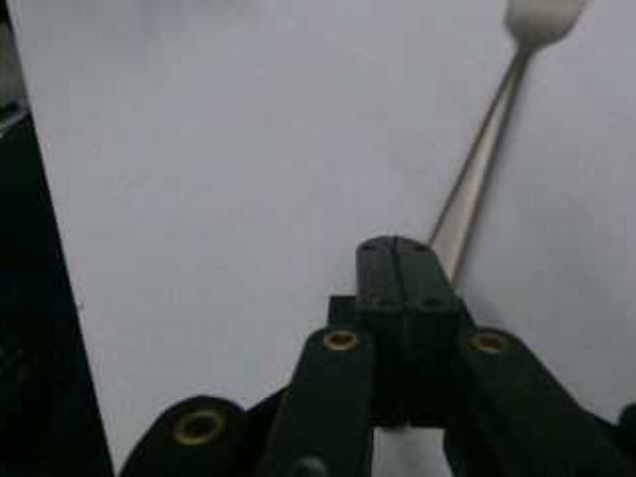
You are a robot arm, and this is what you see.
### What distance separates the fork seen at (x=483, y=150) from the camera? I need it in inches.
5.2 inches

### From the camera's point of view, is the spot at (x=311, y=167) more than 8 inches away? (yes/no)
no

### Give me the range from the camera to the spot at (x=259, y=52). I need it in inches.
6.7 inches

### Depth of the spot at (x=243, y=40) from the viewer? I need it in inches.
6.9 inches

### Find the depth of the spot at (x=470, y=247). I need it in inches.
4.8 inches

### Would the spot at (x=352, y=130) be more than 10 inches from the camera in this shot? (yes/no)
no

